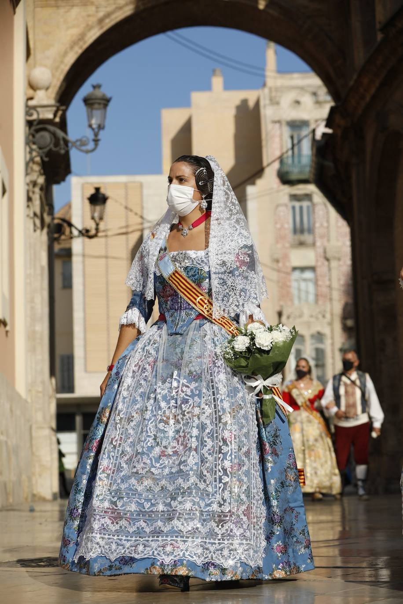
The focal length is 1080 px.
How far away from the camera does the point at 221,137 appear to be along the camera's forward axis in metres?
53.1

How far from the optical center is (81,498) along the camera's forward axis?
15.7ft

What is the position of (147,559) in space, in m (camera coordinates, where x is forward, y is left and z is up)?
(4.46, 0.22, -1.06)

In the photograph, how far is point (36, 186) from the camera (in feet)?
57.0

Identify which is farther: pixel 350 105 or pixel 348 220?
pixel 348 220

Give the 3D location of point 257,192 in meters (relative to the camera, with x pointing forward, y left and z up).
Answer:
(49.97, -2.57, 5.04)

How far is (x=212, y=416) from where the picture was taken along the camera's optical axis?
15.7 ft

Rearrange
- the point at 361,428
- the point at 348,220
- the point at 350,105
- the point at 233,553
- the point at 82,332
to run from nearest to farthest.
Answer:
the point at 233,553 < the point at 361,428 < the point at 350,105 < the point at 348,220 < the point at 82,332

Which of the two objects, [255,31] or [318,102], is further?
[318,102]

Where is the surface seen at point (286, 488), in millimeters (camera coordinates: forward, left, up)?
(4844, -378, -833)

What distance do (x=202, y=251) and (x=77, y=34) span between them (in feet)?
45.6

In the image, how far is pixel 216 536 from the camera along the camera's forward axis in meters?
4.52

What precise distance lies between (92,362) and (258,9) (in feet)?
98.8

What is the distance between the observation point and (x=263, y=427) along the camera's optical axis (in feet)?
16.1

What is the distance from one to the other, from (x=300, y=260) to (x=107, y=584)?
4569 cm

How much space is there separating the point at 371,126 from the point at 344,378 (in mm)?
4703

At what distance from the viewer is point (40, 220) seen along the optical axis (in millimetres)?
18391

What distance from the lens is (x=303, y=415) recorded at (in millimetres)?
14305

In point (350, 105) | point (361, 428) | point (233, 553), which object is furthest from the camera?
point (350, 105)

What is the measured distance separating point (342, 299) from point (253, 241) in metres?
44.1

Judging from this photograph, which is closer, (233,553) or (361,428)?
(233,553)

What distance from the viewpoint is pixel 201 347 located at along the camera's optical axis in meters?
4.96

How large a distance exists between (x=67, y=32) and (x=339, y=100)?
187 inches
